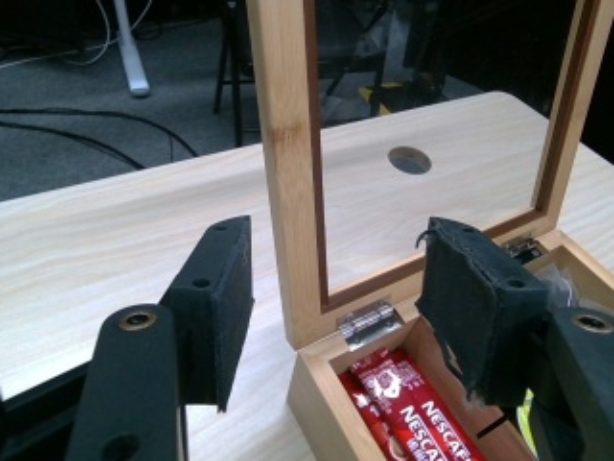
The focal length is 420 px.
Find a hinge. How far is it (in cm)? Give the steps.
Pixel: (371, 321)
Edge pixels: (361, 307), (376, 336)
Size in the image = sqrt((376 - 361)^2 + (336 - 307)^2) = 33 px
True size: about 1.9 cm
Depth = focal length * true size / size in the image = 420 * 1.9 / 33 = 24.2 cm
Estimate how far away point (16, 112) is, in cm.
142.4
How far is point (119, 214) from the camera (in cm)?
37.2
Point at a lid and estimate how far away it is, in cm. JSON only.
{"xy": [478, 139], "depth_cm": 25.2}
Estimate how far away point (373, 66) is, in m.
0.19
